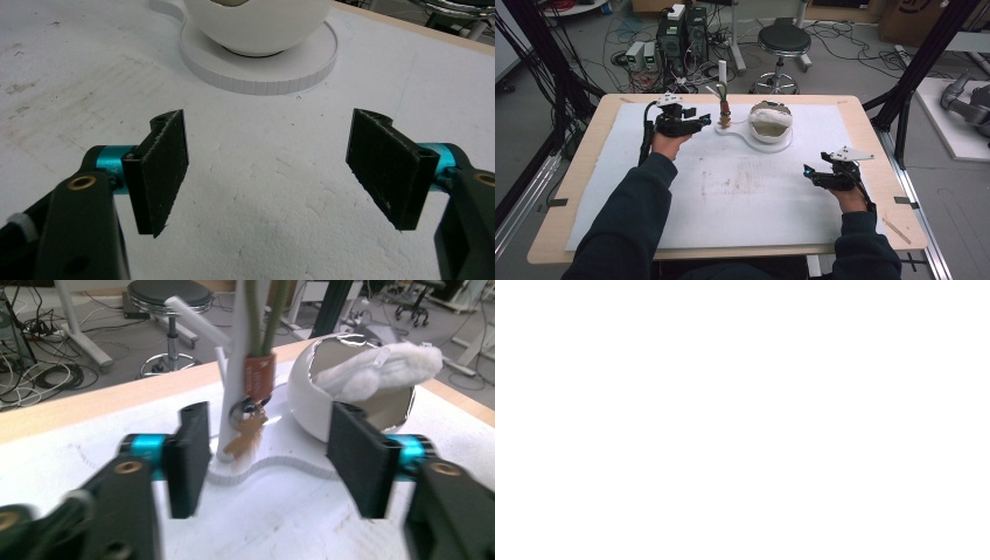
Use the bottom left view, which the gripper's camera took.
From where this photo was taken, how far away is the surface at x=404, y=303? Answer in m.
3.0m

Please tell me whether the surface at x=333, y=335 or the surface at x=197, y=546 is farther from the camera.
The surface at x=333, y=335

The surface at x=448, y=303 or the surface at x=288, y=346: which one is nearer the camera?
The surface at x=288, y=346

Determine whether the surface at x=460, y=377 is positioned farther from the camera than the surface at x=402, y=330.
No

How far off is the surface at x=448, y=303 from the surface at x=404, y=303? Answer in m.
1.0m

